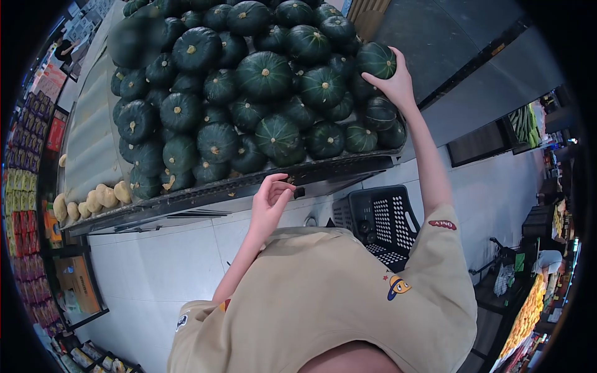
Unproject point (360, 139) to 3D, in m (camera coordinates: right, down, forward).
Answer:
(0.164, -0.137, 0.448)

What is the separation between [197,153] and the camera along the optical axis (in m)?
0.382

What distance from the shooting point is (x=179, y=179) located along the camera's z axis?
1.358 feet

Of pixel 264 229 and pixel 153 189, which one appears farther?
pixel 153 189

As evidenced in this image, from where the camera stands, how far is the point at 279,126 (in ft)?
1.171

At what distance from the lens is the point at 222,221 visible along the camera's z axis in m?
1.402

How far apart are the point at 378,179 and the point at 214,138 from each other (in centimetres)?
150.0

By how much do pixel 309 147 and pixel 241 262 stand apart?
0.300 metres

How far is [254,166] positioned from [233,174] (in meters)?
0.076

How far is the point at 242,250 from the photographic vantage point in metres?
0.340

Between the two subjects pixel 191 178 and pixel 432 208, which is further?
pixel 191 178

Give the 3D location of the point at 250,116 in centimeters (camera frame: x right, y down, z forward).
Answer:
(-9.9, -16.8, 38.1)

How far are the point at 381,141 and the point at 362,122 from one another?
80 millimetres

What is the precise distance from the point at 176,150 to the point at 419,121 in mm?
479

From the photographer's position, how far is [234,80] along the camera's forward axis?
330 millimetres

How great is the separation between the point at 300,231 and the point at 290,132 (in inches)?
10.37

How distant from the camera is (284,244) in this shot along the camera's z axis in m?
0.388

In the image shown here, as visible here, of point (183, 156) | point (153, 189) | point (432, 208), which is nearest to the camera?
point (432, 208)

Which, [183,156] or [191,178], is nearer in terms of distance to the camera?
[183,156]

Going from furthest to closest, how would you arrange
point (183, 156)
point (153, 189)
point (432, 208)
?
1. point (153, 189)
2. point (183, 156)
3. point (432, 208)

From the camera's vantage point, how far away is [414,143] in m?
0.308

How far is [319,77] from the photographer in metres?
0.331

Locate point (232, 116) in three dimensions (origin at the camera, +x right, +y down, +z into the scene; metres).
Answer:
(-0.147, -0.181, 0.403)
